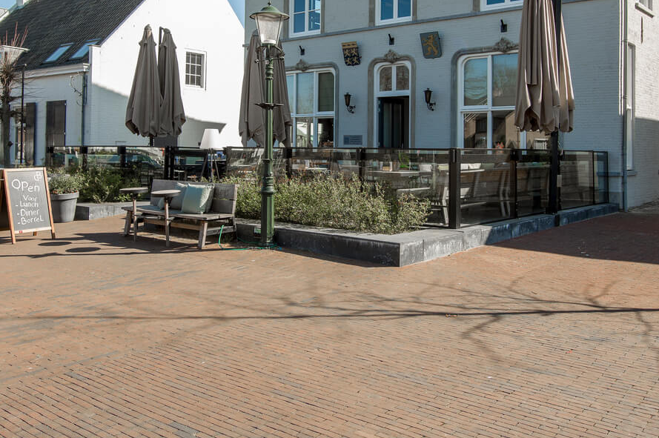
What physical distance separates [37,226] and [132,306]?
183 inches

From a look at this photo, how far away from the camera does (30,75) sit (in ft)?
80.5

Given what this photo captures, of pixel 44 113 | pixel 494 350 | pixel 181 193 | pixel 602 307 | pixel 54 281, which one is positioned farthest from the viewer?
pixel 44 113

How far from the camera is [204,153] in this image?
15100 mm

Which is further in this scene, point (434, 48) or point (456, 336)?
point (434, 48)

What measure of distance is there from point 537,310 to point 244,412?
131 inches

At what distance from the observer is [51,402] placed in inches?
169

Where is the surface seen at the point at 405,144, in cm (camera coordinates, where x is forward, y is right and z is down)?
(1723, 194, -193)

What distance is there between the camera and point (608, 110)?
13976mm

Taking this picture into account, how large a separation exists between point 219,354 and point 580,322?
3.09m

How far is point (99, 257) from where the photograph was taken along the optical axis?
9.20m

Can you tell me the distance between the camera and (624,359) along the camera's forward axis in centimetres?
508

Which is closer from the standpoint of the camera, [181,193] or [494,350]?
[494,350]

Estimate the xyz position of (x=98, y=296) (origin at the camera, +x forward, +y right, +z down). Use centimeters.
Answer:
(697, -233, 76)

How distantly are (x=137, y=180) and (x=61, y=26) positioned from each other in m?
14.9

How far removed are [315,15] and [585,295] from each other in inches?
560

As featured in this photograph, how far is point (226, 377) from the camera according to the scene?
15.4 feet

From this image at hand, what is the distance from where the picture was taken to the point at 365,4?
17.8 m

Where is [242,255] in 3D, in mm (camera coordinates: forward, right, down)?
(9324, -1191, 465)

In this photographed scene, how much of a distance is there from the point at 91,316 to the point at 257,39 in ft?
18.9

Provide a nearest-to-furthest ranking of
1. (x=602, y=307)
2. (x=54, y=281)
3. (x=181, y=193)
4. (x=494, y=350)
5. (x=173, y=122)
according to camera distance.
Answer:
(x=494, y=350) < (x=602, y=307) < (x=54, y=281) < (x=181, y=193) < (x=173, y=122)

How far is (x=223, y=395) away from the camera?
4.39 meters

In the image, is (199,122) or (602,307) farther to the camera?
(199,122)
